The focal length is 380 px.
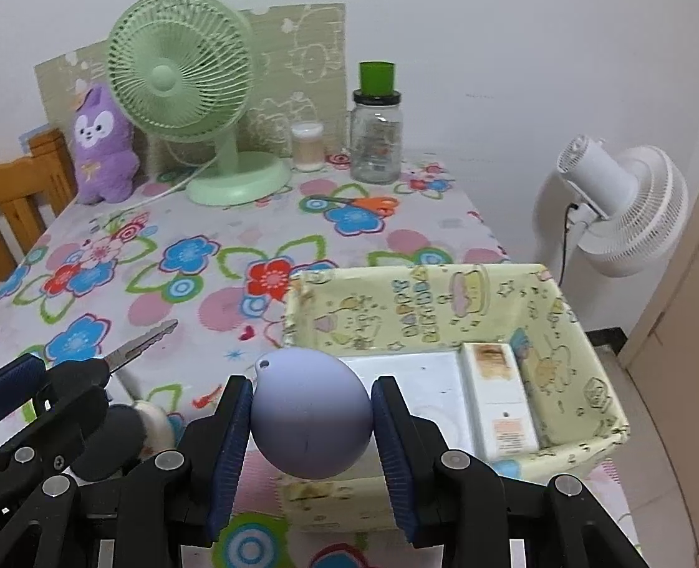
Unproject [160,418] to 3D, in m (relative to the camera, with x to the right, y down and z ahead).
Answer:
(-0.145, 0.106, 0.260)

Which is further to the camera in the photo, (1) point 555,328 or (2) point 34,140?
(2) point 34,140

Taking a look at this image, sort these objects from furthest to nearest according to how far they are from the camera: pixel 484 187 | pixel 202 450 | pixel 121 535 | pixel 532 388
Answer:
pixel 484 187
pixel 532 388
pixel 202 450
pixel 121 535

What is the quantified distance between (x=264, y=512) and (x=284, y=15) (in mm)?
672

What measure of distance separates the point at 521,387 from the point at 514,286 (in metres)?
0.079

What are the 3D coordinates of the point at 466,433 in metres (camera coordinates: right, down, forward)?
(0.088, 0.110, 0.261)

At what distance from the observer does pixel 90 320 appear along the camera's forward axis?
1.176 ft

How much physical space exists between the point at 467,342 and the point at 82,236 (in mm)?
562

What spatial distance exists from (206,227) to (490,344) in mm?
389

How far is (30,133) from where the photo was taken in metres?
0.544

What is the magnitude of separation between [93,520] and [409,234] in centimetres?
45.8

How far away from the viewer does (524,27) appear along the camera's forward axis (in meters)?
0.546

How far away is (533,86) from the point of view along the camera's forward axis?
24.65 inches

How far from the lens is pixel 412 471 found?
0.076 metres

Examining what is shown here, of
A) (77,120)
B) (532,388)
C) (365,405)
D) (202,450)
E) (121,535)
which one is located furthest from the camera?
(77,120)

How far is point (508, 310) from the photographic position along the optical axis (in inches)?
11.52

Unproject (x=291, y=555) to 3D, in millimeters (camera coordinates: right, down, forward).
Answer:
(-33, 176, 202)

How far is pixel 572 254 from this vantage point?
70.2 centimetres

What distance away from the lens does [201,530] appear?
6.1 centimetres

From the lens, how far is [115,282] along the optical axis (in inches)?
16.08

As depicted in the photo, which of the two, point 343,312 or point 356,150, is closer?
point 343,312

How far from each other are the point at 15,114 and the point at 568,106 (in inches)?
45.47
